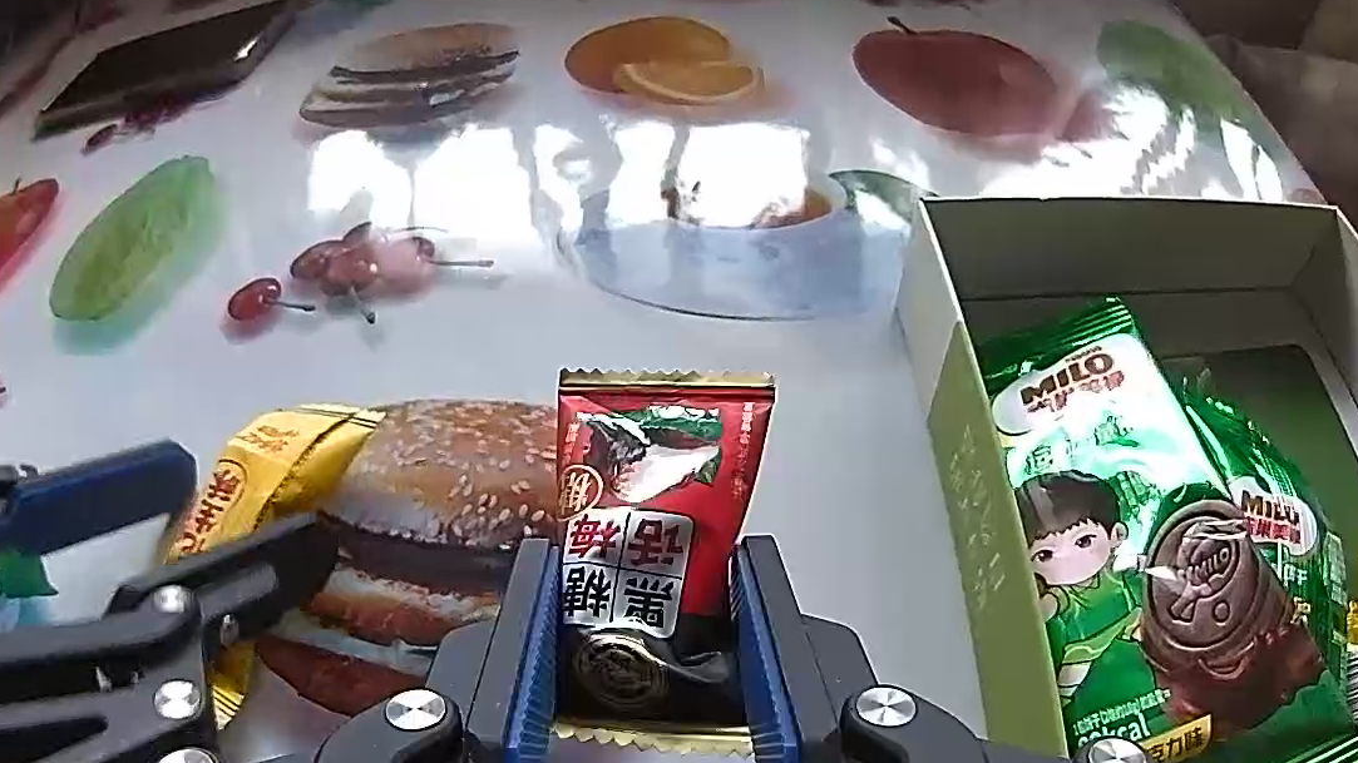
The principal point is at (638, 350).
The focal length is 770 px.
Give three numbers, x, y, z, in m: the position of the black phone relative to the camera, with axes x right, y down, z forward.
(-0.231, -0.156, 0.329)
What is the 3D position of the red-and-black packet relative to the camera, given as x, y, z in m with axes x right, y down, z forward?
(0.003, 0.014, 0.123)
